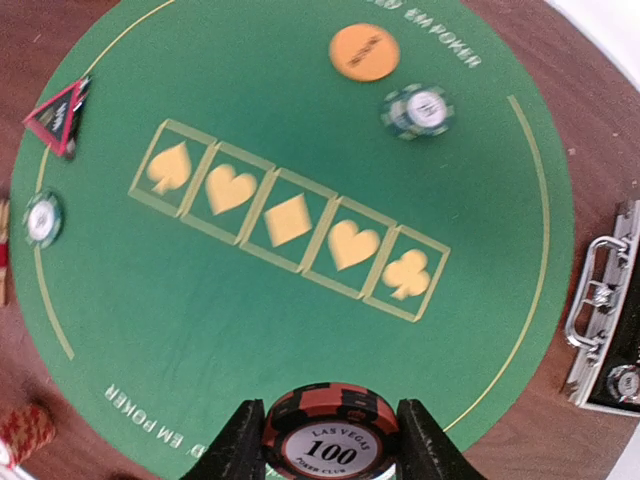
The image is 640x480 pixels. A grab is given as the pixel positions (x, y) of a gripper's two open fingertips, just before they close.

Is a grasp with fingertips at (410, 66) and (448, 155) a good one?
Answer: Yes

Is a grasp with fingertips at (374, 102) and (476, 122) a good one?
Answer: No

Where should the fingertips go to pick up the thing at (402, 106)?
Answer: [[410, 76], [427, 150]]

